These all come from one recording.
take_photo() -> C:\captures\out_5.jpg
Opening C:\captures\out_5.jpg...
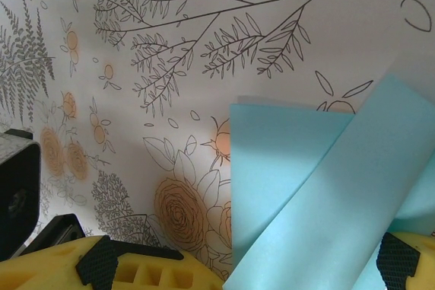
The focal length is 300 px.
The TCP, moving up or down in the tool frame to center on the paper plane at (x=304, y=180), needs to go 13 mm up.
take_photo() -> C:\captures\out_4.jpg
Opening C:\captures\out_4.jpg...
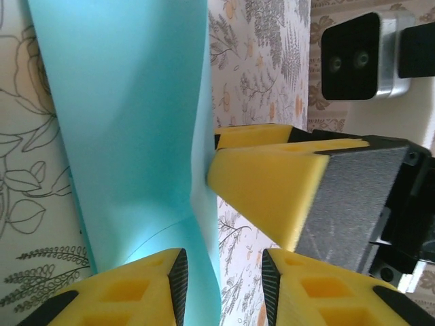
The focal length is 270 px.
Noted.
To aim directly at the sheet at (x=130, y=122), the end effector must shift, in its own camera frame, up.
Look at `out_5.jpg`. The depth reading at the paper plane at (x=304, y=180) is 105 mm.
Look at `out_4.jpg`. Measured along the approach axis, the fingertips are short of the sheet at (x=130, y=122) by 26 mm.
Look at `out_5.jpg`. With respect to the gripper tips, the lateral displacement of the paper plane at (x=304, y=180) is 20 mm to the right.
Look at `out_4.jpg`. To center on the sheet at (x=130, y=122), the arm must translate left.
